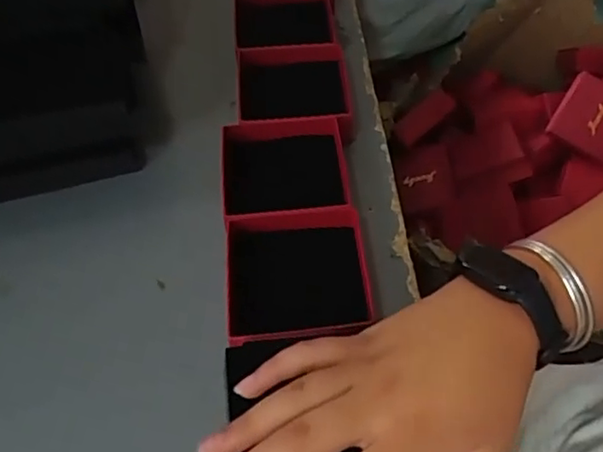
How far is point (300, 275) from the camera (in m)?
0.377
